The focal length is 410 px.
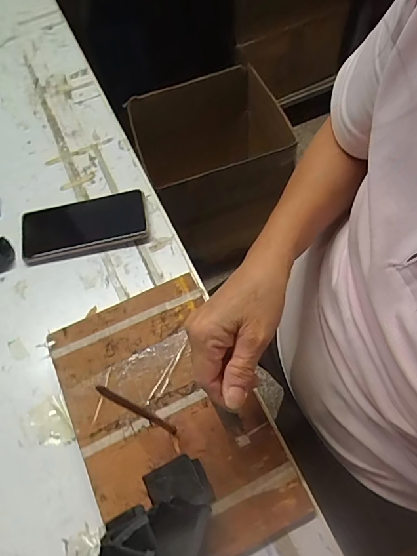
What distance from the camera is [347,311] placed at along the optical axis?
1.119 feet

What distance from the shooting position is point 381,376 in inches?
12.56

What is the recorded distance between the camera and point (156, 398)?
41.9cm

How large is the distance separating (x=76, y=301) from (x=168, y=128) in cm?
75.3

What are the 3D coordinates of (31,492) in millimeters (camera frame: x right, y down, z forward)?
(-172, 209, 398)

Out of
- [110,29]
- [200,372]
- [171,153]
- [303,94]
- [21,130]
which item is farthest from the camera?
[303,94]

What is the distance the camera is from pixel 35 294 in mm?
493

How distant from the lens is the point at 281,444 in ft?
1.282

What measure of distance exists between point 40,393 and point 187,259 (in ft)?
0.735

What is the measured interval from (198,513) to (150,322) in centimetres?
19.4

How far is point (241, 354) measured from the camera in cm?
29.2

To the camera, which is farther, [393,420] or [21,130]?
[21,130]

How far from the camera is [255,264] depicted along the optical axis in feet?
1.015

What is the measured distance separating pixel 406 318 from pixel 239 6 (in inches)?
40.63

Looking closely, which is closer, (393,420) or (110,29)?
(393,420)

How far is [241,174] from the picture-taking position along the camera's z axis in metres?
1.007

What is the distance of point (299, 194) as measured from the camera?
0.352 m

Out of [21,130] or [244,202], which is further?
[244,202]

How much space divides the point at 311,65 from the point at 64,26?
0.892 m

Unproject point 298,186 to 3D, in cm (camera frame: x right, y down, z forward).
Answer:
(7.9, -8.0, 35.8)

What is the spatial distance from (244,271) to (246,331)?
0.048 m

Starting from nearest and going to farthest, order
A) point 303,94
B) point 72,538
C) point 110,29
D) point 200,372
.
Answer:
point 200,372 → point 72,538 → point 110,29 → point 303,94

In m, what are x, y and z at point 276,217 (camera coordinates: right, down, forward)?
(0.057, -0.051, 0.342)
